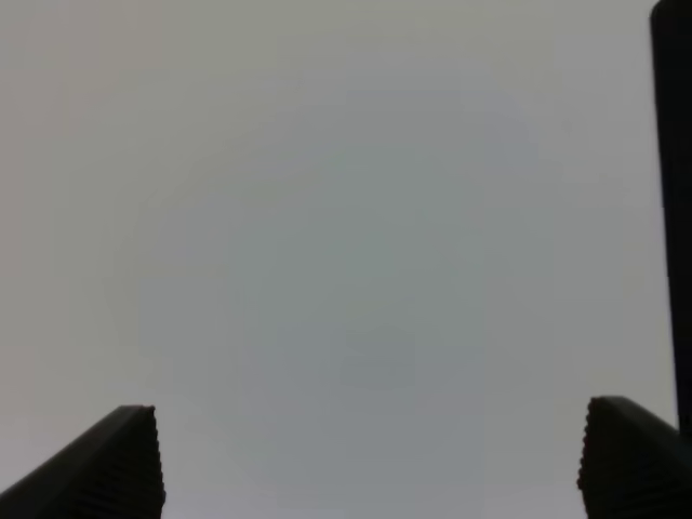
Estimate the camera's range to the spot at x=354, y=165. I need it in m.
About 0.375 m

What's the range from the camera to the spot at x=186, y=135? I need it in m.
About 0.378 m

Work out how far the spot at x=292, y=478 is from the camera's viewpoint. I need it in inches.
About 13.6 in

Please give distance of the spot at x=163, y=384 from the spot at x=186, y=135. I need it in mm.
About 140 mm

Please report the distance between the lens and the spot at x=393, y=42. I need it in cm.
About 38.8 cm

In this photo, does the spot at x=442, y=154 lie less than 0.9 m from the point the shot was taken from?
Yes

